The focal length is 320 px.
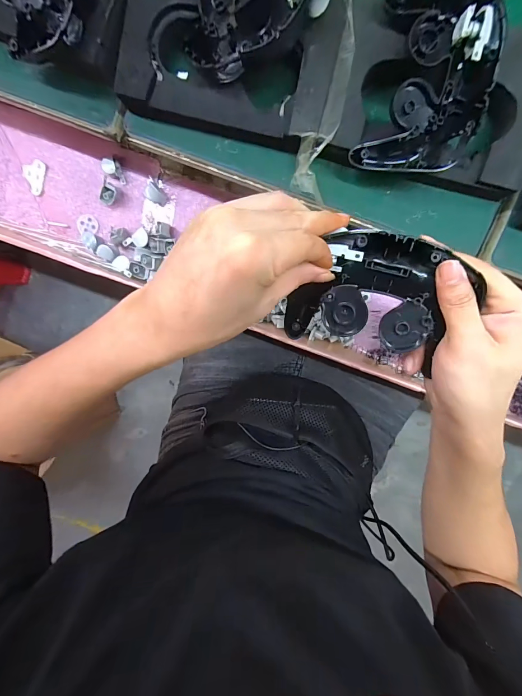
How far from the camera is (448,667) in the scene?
0.676 feet

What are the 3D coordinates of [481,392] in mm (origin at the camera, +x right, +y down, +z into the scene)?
(151, 30, 217)

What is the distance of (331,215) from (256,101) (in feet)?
0.553

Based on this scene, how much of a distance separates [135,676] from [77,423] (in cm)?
121.3

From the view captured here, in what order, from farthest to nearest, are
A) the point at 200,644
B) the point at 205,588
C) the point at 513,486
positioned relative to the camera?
1. the point at 513,486
2. the point at 205,588
3. the point at 200,644

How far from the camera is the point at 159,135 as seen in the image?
1.092 ft

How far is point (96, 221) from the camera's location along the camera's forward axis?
1.471 ft

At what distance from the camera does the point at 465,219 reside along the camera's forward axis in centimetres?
33.6

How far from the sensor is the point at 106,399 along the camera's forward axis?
1.237m

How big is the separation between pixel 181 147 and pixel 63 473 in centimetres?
130.4

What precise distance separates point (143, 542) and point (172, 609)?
71mm

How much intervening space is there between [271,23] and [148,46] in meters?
0.115

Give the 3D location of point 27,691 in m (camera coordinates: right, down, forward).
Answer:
(-0.109, 0.161, 0.148)

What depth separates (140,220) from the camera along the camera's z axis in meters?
0.446

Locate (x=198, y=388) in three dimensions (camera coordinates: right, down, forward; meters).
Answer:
(-0.100, 0.064, 0.506)

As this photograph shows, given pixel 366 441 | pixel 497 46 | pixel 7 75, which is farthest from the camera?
pixel 366 441

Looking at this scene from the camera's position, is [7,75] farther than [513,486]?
No

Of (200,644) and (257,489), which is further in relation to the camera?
(257,489)

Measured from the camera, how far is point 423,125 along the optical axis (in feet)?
0.895

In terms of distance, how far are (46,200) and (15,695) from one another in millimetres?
514

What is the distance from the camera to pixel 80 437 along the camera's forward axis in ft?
3.998

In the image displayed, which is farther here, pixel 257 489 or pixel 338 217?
pixel 257 489

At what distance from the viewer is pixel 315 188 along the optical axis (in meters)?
0.325
